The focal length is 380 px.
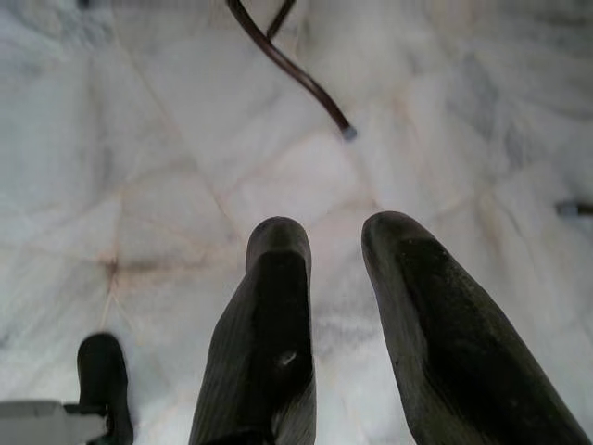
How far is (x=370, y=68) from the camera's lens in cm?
81.7

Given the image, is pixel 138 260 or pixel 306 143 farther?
pixel 306 143

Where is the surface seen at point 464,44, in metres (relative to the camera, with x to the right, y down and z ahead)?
(0.395, -0.408, 0.855)

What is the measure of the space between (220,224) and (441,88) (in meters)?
0.570

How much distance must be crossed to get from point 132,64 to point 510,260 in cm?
86.2

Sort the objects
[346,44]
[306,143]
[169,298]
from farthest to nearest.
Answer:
1. [346,44]
2. [306,143]
3. [169,298]

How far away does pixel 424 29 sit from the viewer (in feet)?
2.804

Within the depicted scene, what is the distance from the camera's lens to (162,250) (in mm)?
672

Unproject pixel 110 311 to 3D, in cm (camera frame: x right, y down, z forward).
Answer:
(-31.4, 15.4, 64.3)

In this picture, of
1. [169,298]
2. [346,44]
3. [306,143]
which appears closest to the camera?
[169,298]

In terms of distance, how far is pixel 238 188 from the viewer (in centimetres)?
71.0

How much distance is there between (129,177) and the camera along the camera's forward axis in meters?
0.701

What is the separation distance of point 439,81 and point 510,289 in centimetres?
46.9

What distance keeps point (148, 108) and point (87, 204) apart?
0.720 ft

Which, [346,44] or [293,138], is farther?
[346,44]

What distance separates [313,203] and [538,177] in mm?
514

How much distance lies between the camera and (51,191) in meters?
0.687

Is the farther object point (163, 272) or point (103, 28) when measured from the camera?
point (103, 28)

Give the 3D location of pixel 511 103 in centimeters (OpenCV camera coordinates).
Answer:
(49.6, -26.9, 84.1)

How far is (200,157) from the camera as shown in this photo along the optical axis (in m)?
0.721

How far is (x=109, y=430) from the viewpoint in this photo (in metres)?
0.545

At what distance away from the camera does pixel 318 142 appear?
0.746m

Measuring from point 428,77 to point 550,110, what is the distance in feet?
0.971
